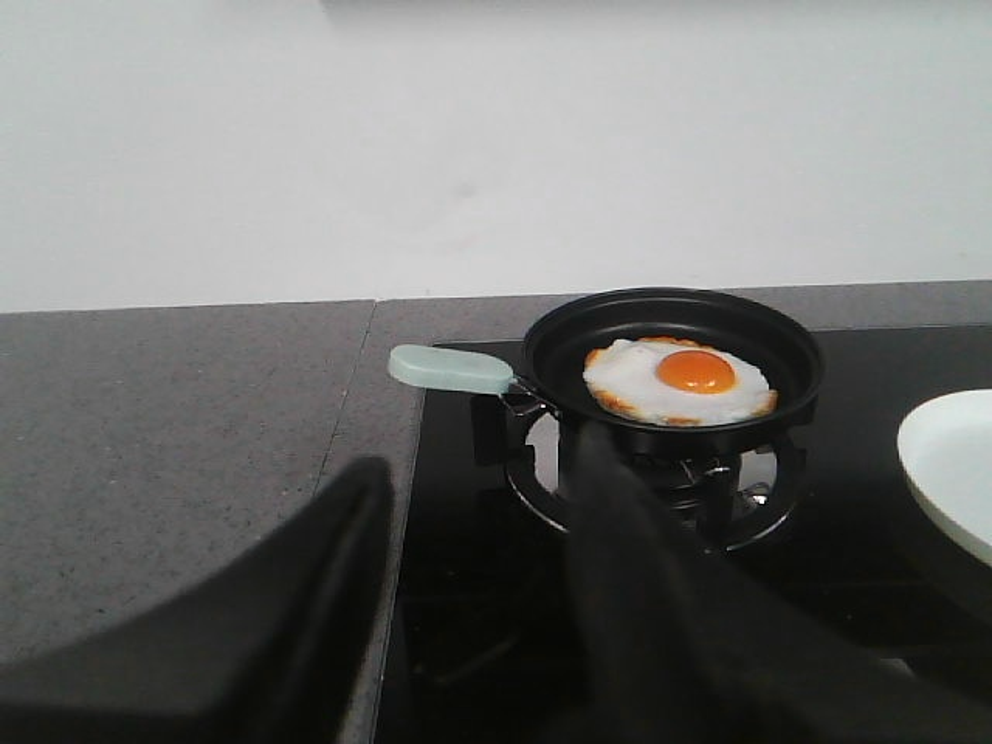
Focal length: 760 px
(1) Suppose the fried egg at (662, 380) gets bumped leftward in the photo. Does that move it toward the centre?
Solution: Yes
(2) If a cursor that belongs on the fried egg at (662, 380) sat on the pale green handle instead, which way would it be off, right or left?
Solution: Left
